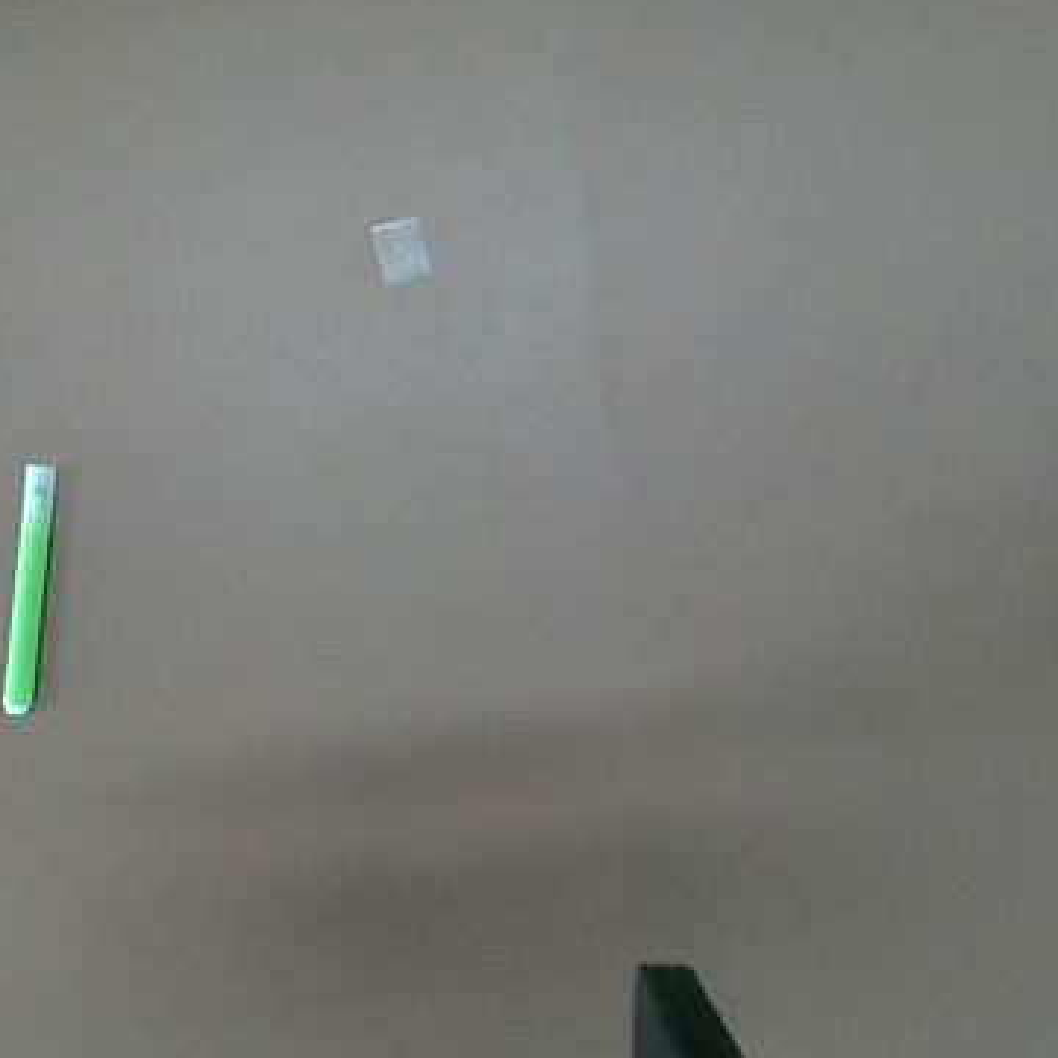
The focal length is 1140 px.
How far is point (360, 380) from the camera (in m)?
0.58
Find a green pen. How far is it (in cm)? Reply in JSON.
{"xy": [42, 474], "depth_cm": 59.4}
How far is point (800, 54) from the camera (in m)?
0.55
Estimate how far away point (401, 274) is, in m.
0.58
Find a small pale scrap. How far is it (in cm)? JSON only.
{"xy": [401, 239], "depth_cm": 57.5}
